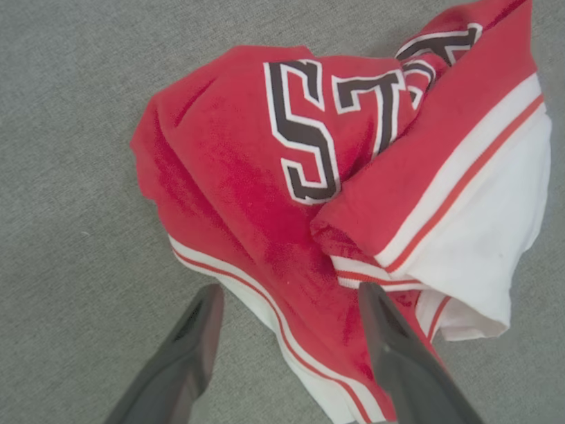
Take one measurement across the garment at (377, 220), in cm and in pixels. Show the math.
Actual size: about 16.7 cm
Edge pixels: (179, 260), (545, 187)
Apparent size = sqrt((545 - 179)^2 + (260 - 187)^2) = 373 px
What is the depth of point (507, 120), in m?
0.127
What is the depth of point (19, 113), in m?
0.179
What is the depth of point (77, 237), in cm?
17.9
